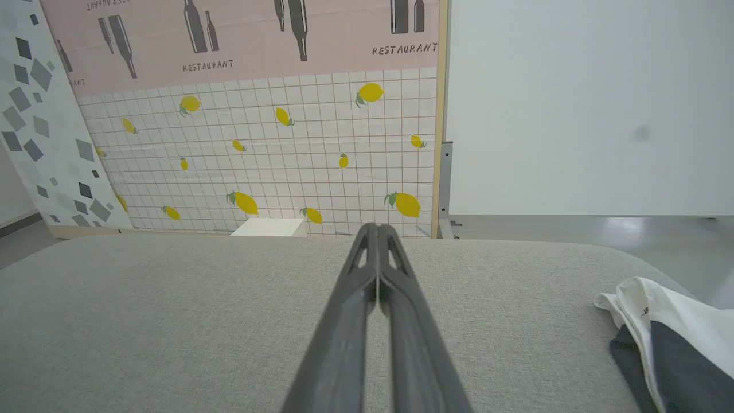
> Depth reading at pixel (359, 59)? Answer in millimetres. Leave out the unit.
789
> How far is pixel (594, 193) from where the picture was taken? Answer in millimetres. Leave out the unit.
1003
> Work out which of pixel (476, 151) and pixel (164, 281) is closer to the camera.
pixel (164, 281)
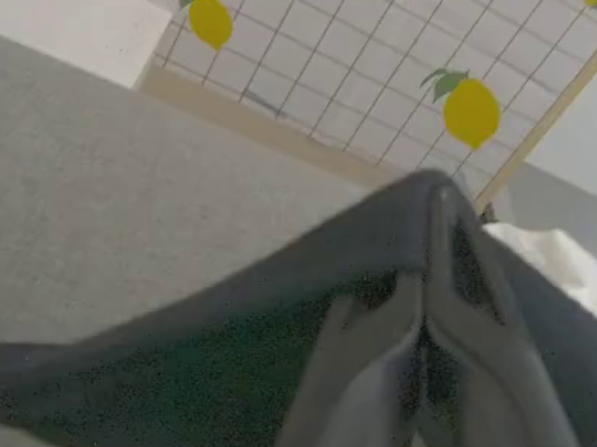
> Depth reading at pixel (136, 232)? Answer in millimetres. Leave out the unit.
330
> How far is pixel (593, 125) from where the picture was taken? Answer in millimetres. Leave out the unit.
1138
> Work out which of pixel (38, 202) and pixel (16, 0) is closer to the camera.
pixel (38, 202)
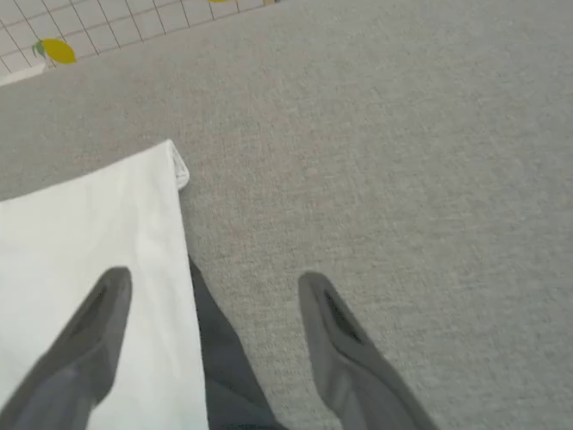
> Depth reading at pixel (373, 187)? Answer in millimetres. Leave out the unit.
204
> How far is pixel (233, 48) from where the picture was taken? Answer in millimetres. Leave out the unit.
304
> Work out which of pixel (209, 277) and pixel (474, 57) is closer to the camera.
pixel (209, 277)
